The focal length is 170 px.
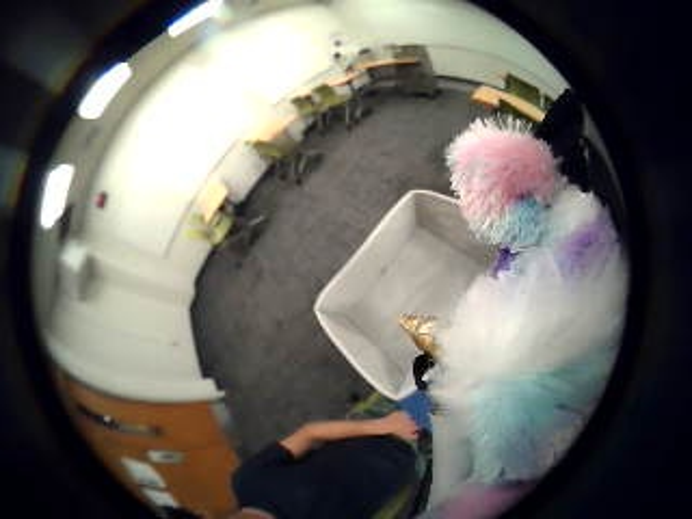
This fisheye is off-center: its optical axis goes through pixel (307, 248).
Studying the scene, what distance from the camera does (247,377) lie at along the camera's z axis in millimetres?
1363

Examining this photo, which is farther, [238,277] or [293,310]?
[238,277]

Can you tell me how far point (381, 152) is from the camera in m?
1.647

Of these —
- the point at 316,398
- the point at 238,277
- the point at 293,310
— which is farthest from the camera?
the point at 238,277

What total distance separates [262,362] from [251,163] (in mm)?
2778

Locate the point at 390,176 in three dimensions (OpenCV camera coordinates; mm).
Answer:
(810, -711, 1463)

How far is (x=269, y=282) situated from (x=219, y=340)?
41.69 inches

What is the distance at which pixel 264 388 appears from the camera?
1230mm

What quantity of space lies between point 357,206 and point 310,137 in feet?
6.276

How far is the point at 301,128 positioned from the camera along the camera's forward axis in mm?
2591

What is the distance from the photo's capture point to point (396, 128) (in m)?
1.698

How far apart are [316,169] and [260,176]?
1162 millimetres

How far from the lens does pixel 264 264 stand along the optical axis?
1830 millimetres

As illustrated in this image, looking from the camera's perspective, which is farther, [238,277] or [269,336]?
[238,277]

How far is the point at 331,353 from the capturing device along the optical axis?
110.9 cm

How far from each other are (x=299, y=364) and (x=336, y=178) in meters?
1.898

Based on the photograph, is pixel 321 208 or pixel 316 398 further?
pixel 321 208

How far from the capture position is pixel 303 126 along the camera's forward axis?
258.4cm

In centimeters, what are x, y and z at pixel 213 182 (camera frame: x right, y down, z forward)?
(-147.4, -103.0, 229.3)

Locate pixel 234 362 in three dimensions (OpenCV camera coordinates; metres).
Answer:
(-0.800, 1.253, 1.519)

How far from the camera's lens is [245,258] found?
6.775ft

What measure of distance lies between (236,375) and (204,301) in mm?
1265

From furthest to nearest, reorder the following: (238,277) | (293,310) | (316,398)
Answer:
1. (238,277)
2. (293,310)
3. (316,398)
